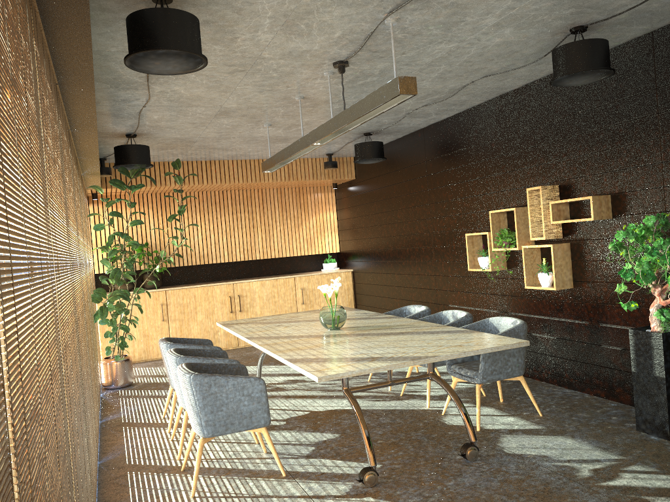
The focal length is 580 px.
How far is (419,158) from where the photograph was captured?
9073 mm

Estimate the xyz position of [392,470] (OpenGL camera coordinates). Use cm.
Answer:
(46, -174, -460)

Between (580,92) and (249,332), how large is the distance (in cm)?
433

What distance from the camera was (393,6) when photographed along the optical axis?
415 cm

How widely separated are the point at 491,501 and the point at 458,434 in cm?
136

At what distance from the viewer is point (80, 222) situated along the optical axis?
628 cm

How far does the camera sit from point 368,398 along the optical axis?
6.77m

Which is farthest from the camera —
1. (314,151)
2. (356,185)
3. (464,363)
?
(356,185)

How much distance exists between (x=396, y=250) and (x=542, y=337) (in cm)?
367

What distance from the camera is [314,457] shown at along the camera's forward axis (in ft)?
16.5

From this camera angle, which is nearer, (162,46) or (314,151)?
(162,46)

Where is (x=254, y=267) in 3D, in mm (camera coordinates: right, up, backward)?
(-1652, -330, -11960)

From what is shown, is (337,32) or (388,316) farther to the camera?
(388,316)

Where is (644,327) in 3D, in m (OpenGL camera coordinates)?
(2.71, -0.67, -5.08)

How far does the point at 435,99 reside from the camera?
712cm

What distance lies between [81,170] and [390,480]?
5.71 m

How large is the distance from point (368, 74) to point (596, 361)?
380 cm

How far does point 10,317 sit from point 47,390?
649 mm

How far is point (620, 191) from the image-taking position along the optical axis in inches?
221

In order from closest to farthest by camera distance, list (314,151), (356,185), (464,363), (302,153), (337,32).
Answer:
(337,32) < (464,363) < (302,153) < (314,151) < (356,185)

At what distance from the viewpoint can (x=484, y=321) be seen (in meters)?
6.07

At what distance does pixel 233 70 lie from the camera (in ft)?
17.5

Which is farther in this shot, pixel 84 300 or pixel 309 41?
pixel 84 300
